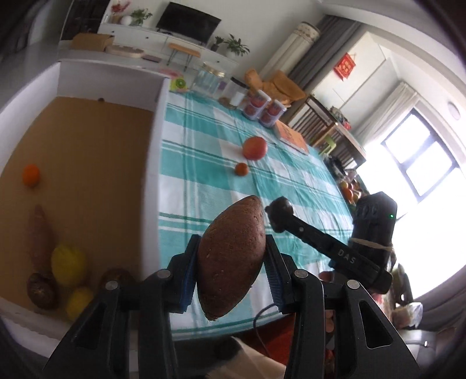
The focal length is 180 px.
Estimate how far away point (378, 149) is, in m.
2.475
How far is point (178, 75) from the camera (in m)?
0.501
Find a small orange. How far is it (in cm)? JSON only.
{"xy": [241, 169], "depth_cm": 40.5}
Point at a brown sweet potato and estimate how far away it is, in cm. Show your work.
Location: (232, 246)
Endpoints: (197, 257), (263, 258)
Size in the image = √((263 - 197)² + (258 - 257)²) = 66 px
Actual size ≈ 3.8 cm
Distance = focal length × actual size / size in the image = 180 × 3.8 / 66 = 10.4 cm
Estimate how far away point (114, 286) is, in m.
0.063
